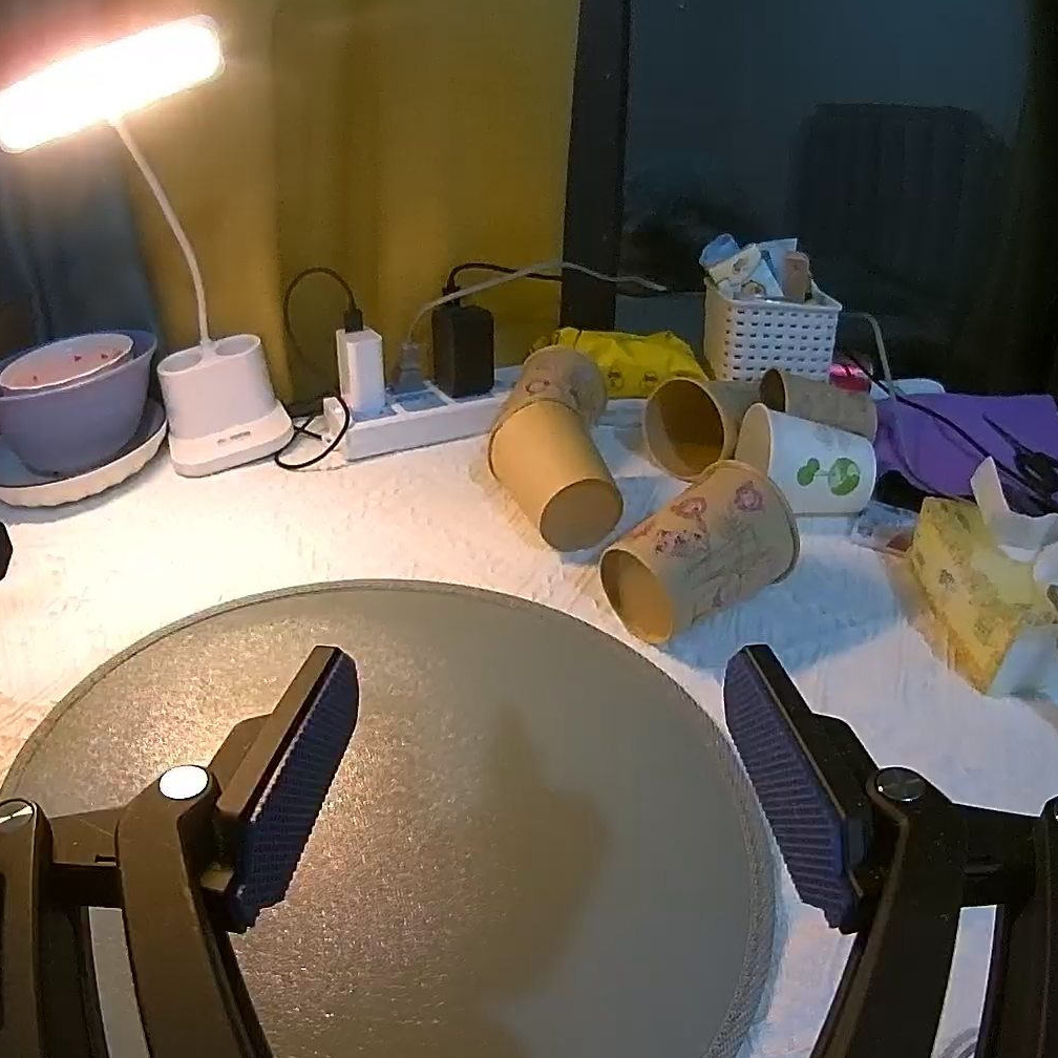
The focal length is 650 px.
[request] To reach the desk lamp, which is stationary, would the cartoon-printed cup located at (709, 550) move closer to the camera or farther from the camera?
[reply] farther
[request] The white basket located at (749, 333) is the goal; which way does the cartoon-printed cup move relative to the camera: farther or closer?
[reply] farther
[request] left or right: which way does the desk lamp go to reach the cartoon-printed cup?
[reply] right
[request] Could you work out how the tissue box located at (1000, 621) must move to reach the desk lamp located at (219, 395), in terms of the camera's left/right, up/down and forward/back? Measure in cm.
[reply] left by 48.3 centimetres, then up by 13.8 centimetres, then forward by 22.1 centimetres
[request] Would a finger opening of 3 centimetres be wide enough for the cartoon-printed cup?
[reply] no
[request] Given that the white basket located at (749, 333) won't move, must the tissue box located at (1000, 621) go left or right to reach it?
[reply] left
